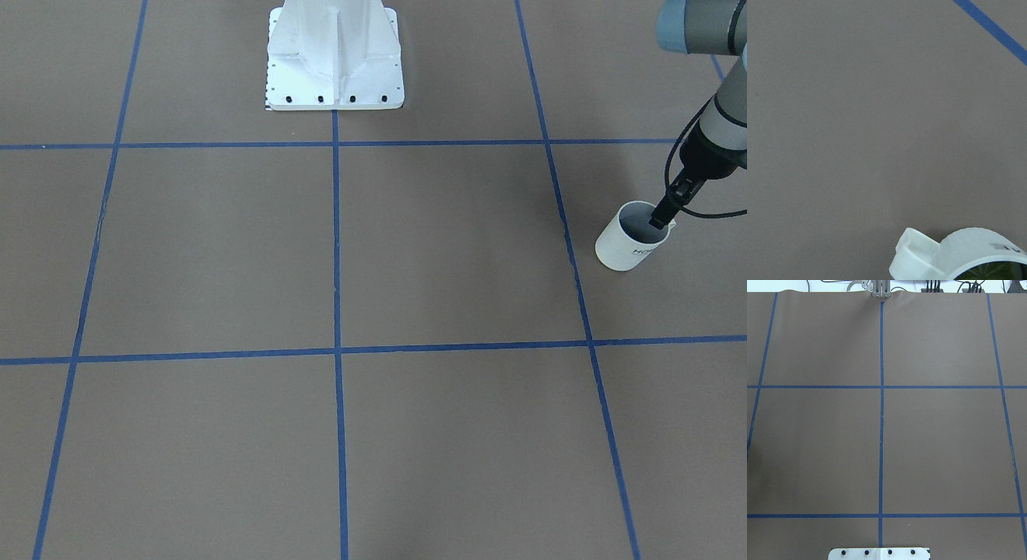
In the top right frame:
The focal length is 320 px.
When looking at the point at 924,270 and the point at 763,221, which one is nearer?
the point at 924,270

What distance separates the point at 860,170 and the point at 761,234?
98 mm

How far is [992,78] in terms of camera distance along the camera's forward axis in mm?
266

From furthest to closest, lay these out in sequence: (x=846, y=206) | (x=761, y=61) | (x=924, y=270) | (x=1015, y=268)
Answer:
(x=761, y=61) > (x=846, y=206) > (x=1015, y=268) > (x=924, y=270)

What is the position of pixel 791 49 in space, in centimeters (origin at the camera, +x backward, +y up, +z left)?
(-28.7, 7.9, 8.4)

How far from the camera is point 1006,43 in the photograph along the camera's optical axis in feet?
0.880

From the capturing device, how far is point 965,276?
0.240 m

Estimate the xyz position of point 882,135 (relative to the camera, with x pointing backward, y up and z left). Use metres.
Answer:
(-0.271, 0.004, 0.003)

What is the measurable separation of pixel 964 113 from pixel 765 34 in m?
0.188

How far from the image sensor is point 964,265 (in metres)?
0.169

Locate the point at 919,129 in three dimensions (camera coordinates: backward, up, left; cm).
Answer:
(-26.8, 0.9, -2.8)

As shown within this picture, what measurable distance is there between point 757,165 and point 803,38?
11.7 cm

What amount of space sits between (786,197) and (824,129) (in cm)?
6.5

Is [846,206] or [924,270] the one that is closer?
[924,270]

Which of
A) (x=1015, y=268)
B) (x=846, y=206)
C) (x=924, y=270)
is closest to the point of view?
(x=924, y=270)

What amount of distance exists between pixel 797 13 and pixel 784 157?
12.8cm

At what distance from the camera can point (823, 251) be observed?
0.872 ft

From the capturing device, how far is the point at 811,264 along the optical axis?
265 mm

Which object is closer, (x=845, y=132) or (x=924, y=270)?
(x=924, y=270)

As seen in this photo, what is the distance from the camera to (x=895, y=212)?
26.3 centimetres

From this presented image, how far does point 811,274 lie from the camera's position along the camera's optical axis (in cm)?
26.5

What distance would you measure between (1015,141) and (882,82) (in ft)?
0.402

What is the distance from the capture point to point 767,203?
0.901 feet
